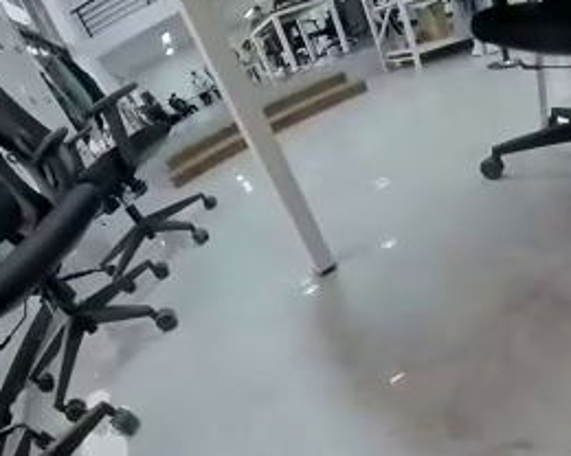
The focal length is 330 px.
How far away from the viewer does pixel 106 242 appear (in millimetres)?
1954

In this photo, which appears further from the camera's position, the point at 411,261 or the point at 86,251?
the point at 86,251

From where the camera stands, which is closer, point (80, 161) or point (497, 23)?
point (497, 23)

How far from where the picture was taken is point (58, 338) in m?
1.044

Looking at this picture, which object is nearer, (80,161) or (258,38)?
(80,161)

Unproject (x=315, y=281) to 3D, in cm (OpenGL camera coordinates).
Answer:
(7.4, -13.6, -84.6)

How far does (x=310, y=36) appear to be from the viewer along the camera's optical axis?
4006mm

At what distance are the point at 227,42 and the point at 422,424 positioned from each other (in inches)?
29.51

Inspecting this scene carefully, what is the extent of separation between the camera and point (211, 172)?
2626 mm

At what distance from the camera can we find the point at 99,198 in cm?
94.5

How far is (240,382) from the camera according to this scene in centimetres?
66.7

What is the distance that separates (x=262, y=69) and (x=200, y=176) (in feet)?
7.226

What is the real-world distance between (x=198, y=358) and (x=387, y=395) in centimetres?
51.4

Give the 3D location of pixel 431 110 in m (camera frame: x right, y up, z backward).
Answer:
(0.749, 0.659, -1.680)

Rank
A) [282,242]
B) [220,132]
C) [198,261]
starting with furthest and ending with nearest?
[220,132] > [198,261] > [282,242]

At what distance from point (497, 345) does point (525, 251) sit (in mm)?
263

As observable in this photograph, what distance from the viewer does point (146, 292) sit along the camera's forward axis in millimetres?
1320

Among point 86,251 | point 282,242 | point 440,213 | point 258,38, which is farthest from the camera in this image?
point 258,38

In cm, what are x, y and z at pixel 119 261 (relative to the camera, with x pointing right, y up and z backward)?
(-73.1, -12.6, -143.9)

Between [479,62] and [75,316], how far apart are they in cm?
306.7

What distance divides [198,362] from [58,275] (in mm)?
570

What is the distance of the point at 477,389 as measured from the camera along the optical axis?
41.0cm

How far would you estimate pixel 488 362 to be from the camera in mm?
436
